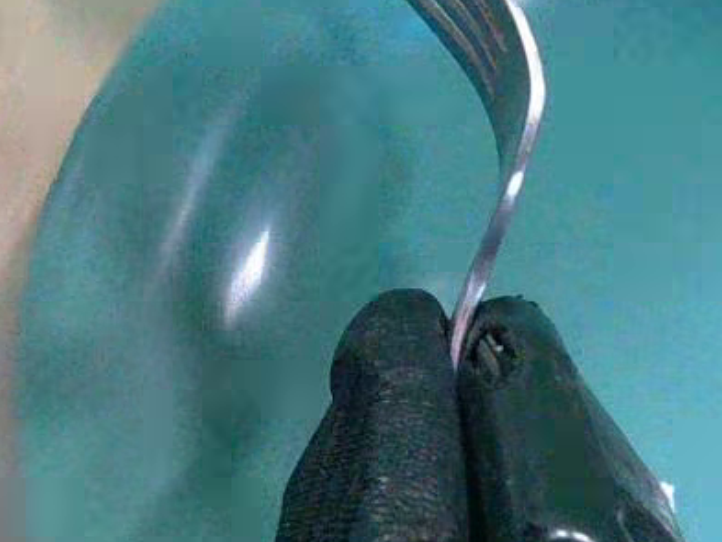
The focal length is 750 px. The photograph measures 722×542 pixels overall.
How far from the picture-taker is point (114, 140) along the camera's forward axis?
0.162 metres

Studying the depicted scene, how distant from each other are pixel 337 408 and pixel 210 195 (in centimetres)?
9.2

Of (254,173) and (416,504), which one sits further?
(254,173)

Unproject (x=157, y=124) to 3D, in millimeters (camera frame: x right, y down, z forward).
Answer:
(-44, -31, 160)

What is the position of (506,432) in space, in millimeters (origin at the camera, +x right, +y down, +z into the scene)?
(13, 15, 66)

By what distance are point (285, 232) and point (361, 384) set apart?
0.091 meters

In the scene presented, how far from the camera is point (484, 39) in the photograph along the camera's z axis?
101 millimetres

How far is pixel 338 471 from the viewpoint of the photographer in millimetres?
67

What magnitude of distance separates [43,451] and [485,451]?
0.101 meters

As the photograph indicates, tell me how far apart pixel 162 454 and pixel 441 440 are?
0.090m

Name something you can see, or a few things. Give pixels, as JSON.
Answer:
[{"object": "silver fork", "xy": [484, 90]}]

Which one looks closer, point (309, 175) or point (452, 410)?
point (452, 410)

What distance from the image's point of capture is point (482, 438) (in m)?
0.069

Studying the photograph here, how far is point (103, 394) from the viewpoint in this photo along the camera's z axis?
0.144 metres

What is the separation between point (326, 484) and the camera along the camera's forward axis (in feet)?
0.218

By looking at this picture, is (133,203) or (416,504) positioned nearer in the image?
(416,504)

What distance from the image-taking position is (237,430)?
0.488 feet

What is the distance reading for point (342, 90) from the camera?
0.535ft
